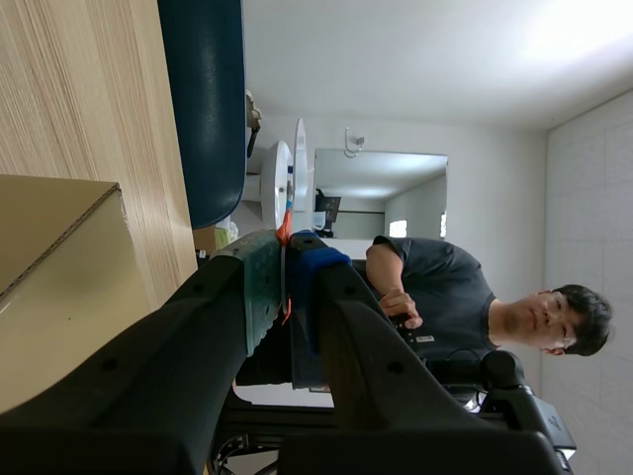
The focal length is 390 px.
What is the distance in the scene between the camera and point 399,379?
6.5 cm

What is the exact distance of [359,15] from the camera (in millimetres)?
1431

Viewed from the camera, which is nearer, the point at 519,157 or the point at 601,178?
the point at 601,178

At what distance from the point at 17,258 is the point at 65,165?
0.660 feet

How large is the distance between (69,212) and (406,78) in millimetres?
2000

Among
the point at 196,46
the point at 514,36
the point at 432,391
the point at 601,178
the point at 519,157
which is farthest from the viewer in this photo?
the point at 519,157

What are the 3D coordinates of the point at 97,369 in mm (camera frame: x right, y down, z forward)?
(-37, 22, 63)

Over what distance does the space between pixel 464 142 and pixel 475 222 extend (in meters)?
0.521

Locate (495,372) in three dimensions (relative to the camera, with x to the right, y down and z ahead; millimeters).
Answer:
(425, 338, 947)

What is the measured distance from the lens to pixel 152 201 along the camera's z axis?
0.439 meters

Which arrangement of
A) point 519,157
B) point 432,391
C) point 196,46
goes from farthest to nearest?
point 519,157
point 196,46
point 432,391

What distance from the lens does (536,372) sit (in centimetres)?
245.2

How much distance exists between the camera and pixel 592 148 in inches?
81.11

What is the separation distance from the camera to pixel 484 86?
1925 mm

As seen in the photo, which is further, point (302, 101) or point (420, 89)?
point (302, 101)

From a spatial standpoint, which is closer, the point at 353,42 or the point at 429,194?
the point at 353,42

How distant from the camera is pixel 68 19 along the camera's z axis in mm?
276

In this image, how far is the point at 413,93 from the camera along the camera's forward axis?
6.818 feet

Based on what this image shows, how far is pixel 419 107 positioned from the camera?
225.8 centimetres

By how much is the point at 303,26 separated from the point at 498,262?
6.007 ft

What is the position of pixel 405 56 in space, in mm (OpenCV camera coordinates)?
(365, -790, 1704)

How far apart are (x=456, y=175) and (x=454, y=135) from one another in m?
0.262

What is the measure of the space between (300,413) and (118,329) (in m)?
0.767
